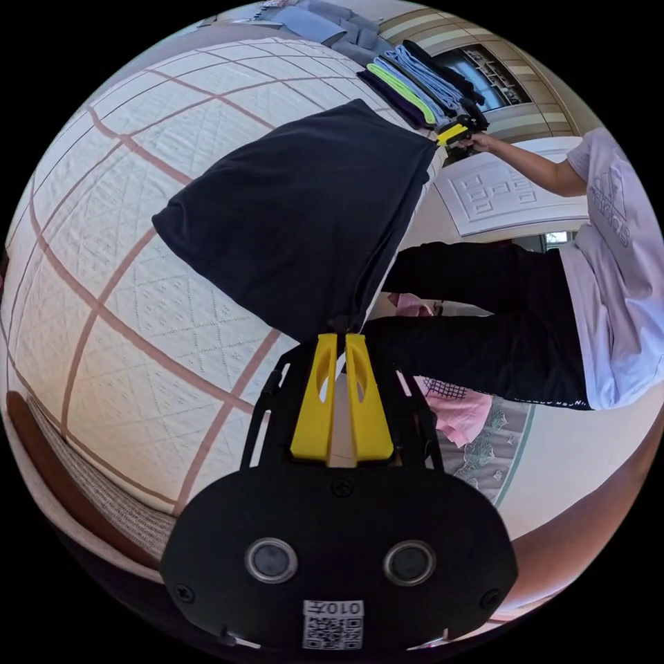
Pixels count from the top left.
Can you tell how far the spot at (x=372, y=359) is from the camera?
approximately 0.102 m

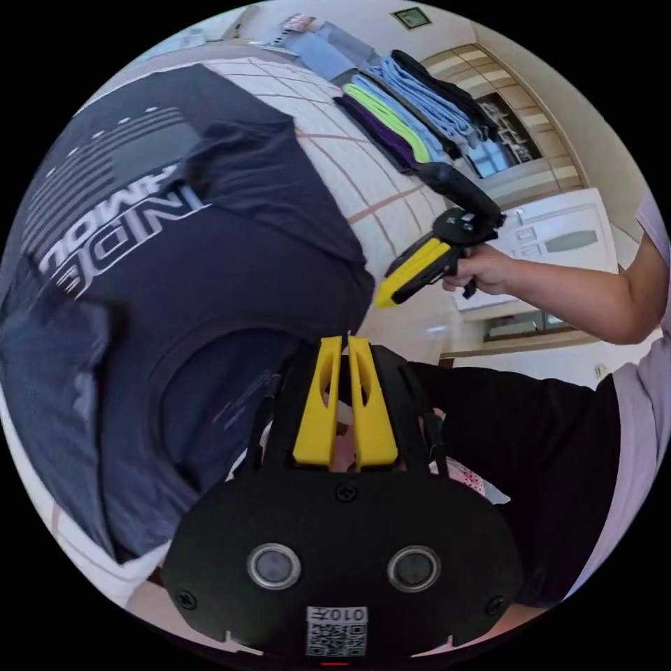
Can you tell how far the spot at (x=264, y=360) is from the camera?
approximately 0.171 m

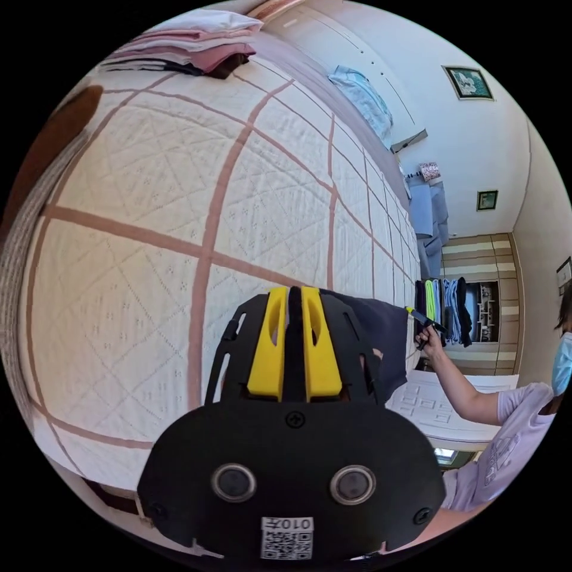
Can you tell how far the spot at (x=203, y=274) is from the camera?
approximately 0.121 m

